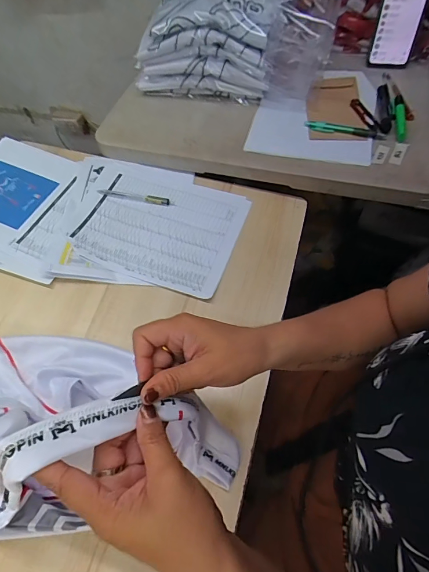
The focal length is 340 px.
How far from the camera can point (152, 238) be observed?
58.0 centimetres

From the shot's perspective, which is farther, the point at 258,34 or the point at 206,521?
the point at 258,34

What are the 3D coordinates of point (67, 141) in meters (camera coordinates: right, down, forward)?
(-0.636, -0.626, 1.488)

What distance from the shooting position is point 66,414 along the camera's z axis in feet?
0.761

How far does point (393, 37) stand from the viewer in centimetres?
69.2

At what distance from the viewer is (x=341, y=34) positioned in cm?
72.8

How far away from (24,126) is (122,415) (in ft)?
5.728

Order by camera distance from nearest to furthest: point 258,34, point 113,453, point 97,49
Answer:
point 113,453 → point 258,34 → point 97,49

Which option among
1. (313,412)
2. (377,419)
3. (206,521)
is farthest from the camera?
(313,412)

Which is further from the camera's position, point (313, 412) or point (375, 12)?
point (375, 12)

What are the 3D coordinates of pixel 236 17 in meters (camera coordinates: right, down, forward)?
(0.040, -0.477, 0.610)

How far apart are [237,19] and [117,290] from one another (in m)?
0.522

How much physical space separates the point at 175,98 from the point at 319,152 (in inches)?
12.63

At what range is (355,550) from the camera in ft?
0.861

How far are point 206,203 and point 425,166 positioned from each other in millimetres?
370

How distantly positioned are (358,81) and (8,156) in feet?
2.319

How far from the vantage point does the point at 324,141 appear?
0.618 metres

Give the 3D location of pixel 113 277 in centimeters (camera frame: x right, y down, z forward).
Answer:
(-15.9, -1.3, 54.3)

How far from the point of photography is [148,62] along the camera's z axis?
67.7 cm

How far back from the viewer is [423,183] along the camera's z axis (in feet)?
1.802

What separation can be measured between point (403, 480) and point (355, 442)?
0.047 metres

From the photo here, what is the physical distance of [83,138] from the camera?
58.41 inches

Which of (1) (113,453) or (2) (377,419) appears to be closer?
(1) (113,453)
